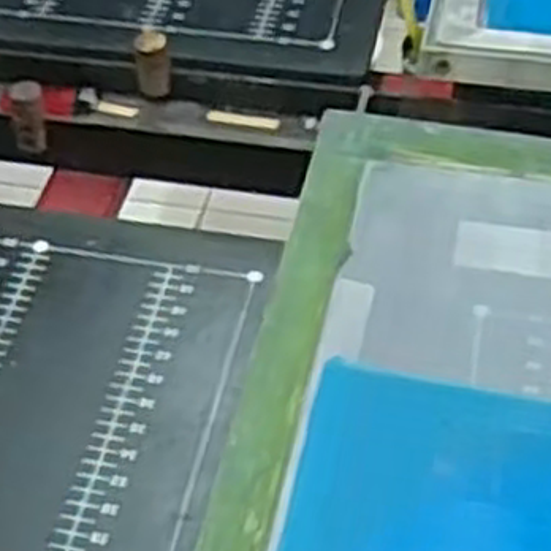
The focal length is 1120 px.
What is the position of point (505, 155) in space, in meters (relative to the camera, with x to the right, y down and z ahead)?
(0.148, -0.077, 0.739)

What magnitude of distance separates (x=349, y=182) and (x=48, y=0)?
17.82 inches

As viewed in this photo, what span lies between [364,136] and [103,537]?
309 mm

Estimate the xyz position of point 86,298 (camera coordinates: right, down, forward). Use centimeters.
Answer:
(-13.3, 1.6, 77.9)

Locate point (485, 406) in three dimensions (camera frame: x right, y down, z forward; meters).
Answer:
(0.118, 0.074, 0.640)

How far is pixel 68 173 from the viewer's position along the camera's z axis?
2.963ft

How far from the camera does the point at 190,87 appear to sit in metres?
0.901

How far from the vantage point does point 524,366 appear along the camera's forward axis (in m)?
0.736

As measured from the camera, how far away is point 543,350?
2.452ft

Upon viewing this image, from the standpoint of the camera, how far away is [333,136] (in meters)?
0.751

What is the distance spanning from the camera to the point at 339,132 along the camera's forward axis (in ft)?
2.465

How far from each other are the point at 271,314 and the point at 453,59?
27.6 cm

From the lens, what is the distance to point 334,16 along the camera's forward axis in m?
1.028

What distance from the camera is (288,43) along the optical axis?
0.991 m

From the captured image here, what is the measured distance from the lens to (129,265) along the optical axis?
0.803m
